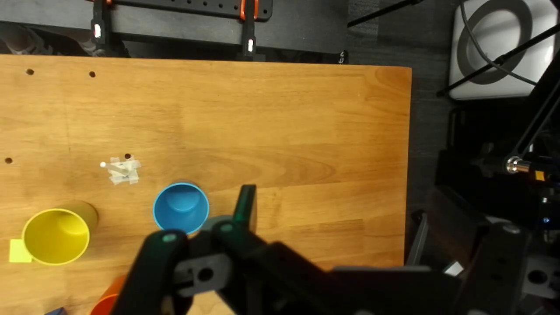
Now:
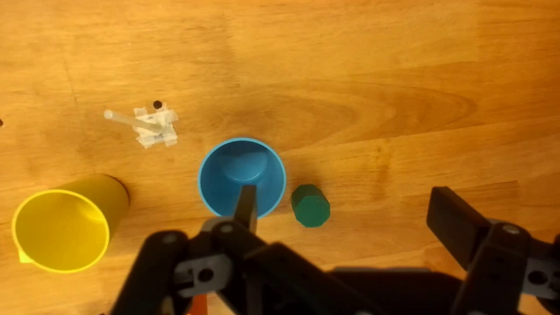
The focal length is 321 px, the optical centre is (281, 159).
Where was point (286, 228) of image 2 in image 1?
hidden
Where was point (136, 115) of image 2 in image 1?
[111, 162]
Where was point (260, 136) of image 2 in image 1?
[196, 181]
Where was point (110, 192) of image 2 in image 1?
[87, 213]
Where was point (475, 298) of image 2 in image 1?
on the gripper
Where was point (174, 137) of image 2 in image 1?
[136, 178]
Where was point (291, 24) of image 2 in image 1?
[221, 113]
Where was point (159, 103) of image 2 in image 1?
[129, 155]
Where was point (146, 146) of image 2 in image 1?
[115, 183]
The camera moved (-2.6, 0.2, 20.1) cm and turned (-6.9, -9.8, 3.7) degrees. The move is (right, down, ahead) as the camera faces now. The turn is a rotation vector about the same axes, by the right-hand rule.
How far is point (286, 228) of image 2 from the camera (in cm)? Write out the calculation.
In image 1: hidden, so can't triangulate
Depth ≈ 38.7 cm
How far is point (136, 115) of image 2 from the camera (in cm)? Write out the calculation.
In image 1: (111, 162)
Lens distortion: small
With the camera's turn undone = (111, 162) rotated by (6.9, 9.8, -3.7) degrees = (175, 133)
Parallax in x = 175 - 136 = 39 px
Pixels from centre = 175 - 281 = -106 px
Depth = (focal length * move right - pixels from centre * move ahead) / parallax = (321 * (-2.6) - (-106) * 20.1) / 39 = (-834.6 - (-2130.6)) / 39 = 1296 / 39 = 33.2 cm
